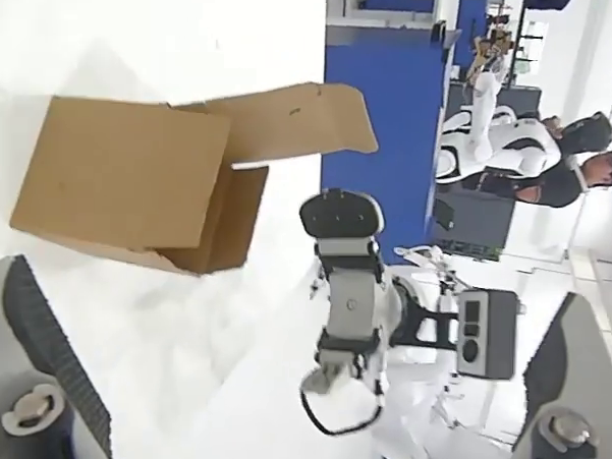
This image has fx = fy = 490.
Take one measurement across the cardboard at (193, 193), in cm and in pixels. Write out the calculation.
Physical size ≈ 9.7 cm
Endpoints: (189, 106), (198, 274)
Size in pixels = √((198 − 189)² + (274 − 106)²) = 168 px
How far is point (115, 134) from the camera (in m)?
0.262
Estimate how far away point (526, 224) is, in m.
6.934
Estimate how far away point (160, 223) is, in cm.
24.8
